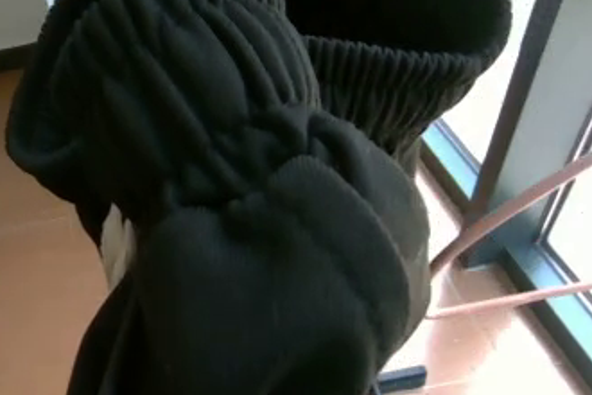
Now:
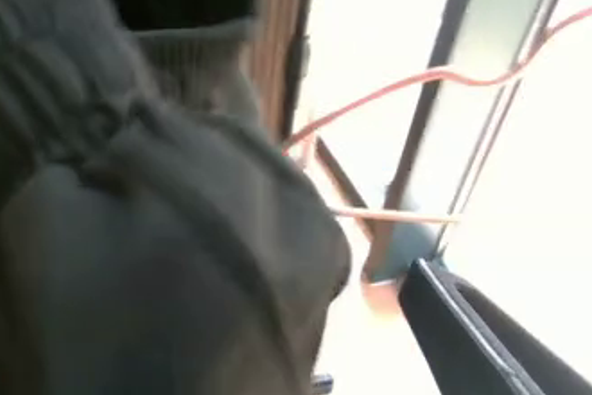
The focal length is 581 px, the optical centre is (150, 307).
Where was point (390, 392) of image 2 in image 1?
[488, 386]
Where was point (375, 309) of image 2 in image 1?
[470, 298]
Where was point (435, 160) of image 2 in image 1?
[537, 135]
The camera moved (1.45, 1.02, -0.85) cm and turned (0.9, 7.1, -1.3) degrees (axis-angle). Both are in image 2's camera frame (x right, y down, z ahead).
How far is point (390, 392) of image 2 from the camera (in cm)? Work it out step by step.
Match in image 1: (488, 386)
Lens distortion: small
Without the rotation = (488, 386) rotated by (-0.9, -7.1, 1.3) degrees = (396, 397)
Disparity in x = 396 − 390 = 6 px, too small to triangulate
Estimated depth ≈ 127.8 cm
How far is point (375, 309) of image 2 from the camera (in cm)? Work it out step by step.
Match in image 1: (470, 298)
Lens distortion: small
Without the rotation = (470, 298) rotated by (-0.9, -7.1, 1.3) degrees = (382, 313)
Disparity in x = 382 − 375 = 7 px, too small to triangulate
Estimated depth ≈ 142.1 cm
